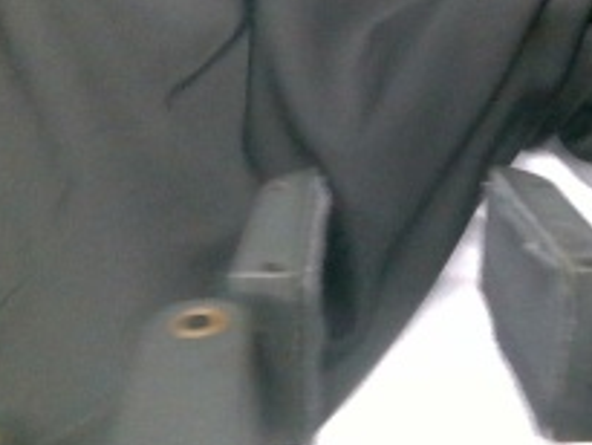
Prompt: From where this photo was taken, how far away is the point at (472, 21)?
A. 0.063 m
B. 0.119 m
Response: B.

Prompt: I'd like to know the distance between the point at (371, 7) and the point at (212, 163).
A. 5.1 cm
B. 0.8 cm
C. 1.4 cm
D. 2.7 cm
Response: A.

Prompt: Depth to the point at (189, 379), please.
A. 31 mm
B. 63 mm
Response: B.

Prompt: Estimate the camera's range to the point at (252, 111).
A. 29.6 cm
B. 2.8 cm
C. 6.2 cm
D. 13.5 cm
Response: D.

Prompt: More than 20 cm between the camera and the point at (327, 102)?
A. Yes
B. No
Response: B.

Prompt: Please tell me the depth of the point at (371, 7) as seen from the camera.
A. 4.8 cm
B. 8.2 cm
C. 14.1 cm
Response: C.

